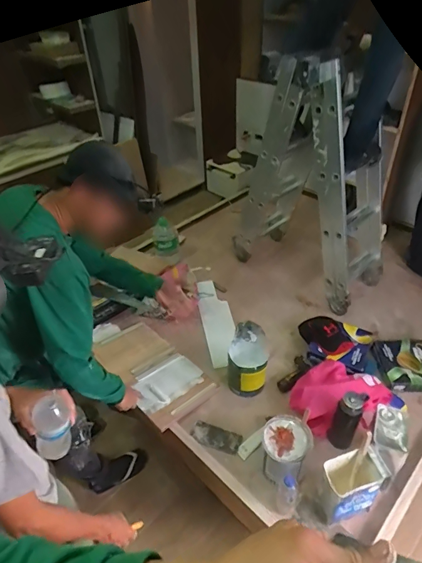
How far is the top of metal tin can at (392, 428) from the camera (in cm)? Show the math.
Opposite edges: (390, 406), (390, 448)
Real size ~ 13.7 cm
Size in the image = 448 - 406 = 42 px
Focal length ~ 390 px
Distance from the camera = focal length * real size / size in the image = 390 * 13.7 / 42 = 127.2 cm
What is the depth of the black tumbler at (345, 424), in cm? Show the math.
Opposite edges: (356, 393), (336, 448)
Real size ~ 20.8 cm
Size in the image = sqrt((356 - 336)**2 + (448 - 393)**2) = 59 px
Distance from the camera = focal length * real size / size in the image = 390 * 20.8 / 59 = 137.5 cm
